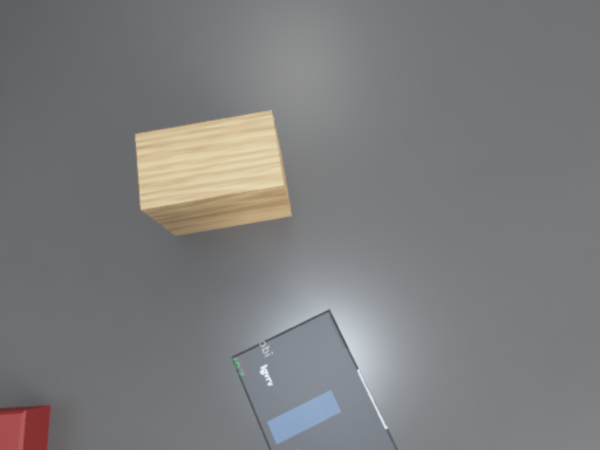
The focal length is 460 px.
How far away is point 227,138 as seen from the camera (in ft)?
0.72

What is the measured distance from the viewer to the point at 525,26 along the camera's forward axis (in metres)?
0.29

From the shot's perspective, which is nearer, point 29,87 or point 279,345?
point 279,345

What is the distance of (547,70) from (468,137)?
0.219 feet

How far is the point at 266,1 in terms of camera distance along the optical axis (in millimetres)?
301

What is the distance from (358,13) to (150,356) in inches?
9.56

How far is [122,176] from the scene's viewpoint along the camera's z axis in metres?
0.27

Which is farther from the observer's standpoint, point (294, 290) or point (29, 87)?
point (29, 87)

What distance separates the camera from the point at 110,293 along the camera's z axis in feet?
0.84

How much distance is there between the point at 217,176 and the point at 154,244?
74 mm

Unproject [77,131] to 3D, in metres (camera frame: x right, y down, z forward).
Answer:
(-0.137, -0.058, 0.283)

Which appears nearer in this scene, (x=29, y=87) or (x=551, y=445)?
(x=551, y=445)

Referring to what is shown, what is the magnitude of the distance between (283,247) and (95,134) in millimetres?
137

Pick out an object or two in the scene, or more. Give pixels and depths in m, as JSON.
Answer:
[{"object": "block", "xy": [212, 174], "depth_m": 0.215}, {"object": "box", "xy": [311, 390], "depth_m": 0.147}]

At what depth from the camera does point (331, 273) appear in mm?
252

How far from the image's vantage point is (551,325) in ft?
0.79

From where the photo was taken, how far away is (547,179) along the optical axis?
260 millimetres

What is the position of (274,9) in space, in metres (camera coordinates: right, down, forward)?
(-0.016, -0.140, 0.299)
